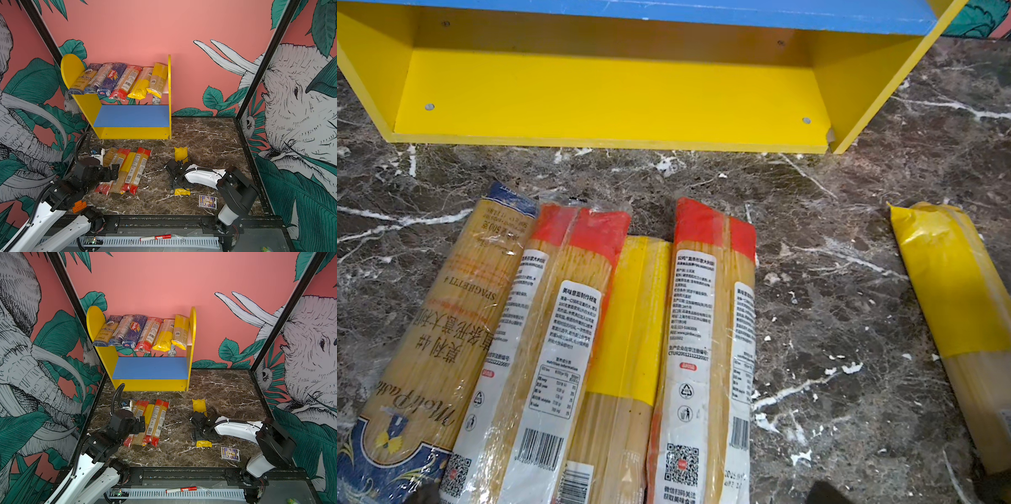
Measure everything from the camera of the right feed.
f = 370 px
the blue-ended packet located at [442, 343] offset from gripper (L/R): Left by 0.14 meters
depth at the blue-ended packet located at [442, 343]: 0.28 meters
